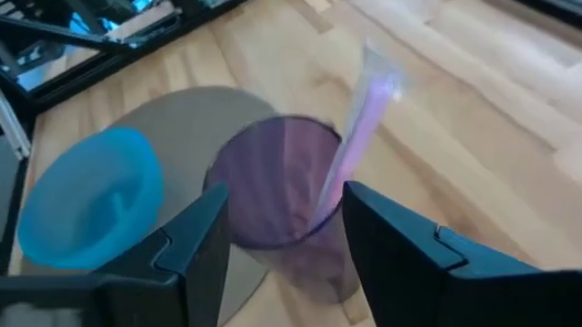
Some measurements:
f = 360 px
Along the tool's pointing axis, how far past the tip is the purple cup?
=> Around 13.0 centimetres
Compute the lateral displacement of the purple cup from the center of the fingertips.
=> 0.4 centimetres left
